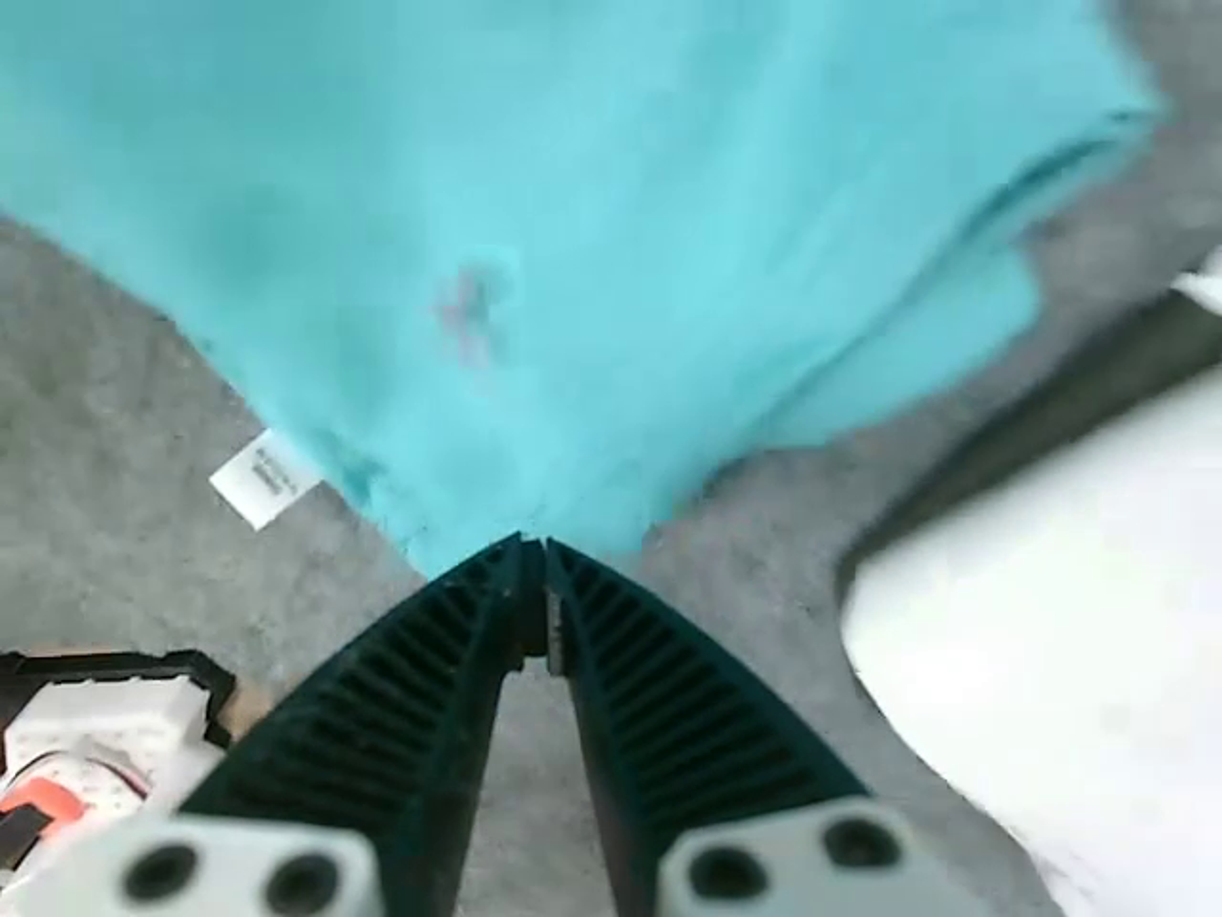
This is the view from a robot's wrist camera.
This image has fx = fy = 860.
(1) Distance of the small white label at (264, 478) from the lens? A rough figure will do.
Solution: 20 cm
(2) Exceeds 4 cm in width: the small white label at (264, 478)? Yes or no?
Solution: no
